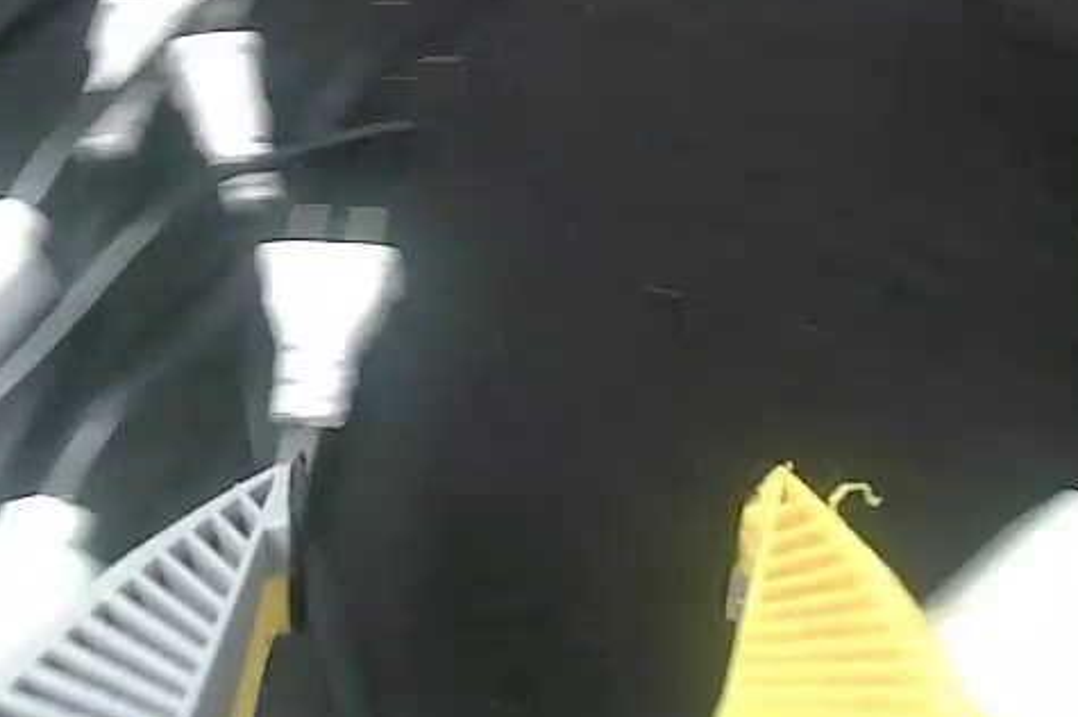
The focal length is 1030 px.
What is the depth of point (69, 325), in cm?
20.8
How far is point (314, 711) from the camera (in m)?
0.18
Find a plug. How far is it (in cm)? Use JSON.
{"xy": [330, 291], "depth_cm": 21.1}
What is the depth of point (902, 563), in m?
0.20
